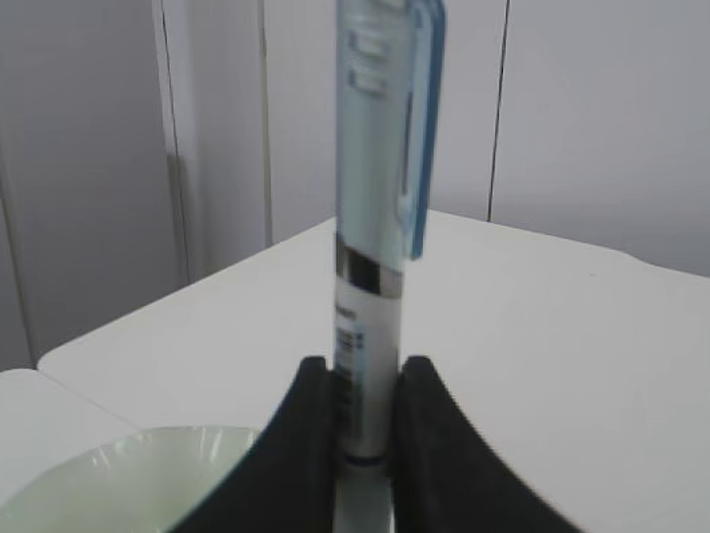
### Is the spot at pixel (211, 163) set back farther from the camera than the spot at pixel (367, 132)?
Yes.

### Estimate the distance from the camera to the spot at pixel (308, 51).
1093 millimetres.

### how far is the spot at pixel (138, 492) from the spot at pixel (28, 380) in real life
Straight line: 249 millimetres.

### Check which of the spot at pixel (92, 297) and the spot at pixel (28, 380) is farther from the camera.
The spot at pixel (92, 297) is further away.

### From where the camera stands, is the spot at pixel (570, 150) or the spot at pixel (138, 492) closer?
The spot at pixel (138, 492), by the look of it.

